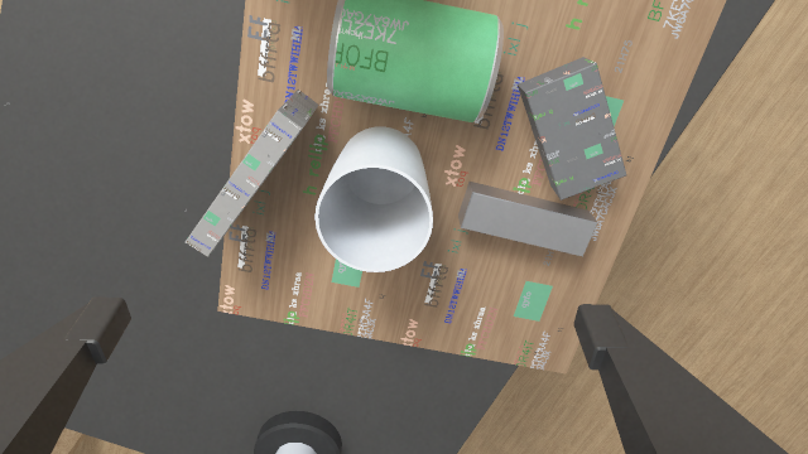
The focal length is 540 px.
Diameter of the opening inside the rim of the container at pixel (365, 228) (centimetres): 7.2 cm
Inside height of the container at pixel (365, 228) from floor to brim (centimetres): 10.8 cm
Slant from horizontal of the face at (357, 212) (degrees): 87°
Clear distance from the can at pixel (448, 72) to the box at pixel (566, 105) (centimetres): 3.0 cm
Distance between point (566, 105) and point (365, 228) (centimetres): 17.6 cm
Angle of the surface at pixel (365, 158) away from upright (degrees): 1°
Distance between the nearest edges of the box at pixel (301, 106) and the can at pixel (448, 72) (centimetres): 2.3 cm
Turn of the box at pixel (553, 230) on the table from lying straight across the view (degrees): 14°
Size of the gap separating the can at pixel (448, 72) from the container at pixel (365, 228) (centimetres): 2.3 cm
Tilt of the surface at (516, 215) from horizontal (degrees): 0°
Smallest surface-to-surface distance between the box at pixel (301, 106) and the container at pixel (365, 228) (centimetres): 3.3 cm
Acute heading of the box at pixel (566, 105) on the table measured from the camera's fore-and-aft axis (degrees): 23°
